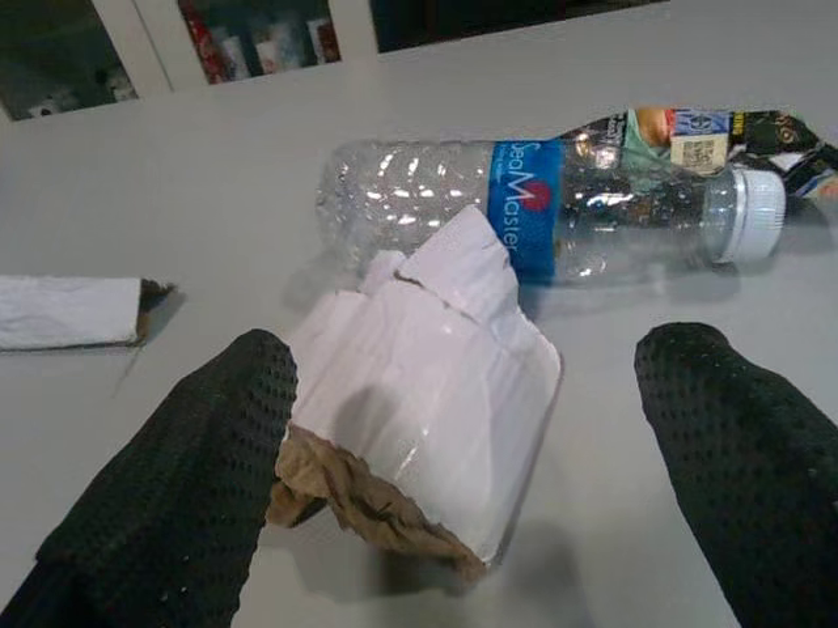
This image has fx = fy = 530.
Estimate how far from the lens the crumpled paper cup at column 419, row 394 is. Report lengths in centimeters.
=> The depth is 13.8cm.
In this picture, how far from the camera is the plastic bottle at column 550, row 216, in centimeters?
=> Estimated at 17.7cm.
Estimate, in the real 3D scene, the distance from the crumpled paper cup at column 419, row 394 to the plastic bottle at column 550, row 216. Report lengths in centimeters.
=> Close to 7.9cm.
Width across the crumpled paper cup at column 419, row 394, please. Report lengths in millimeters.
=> My estimate is 84mm.
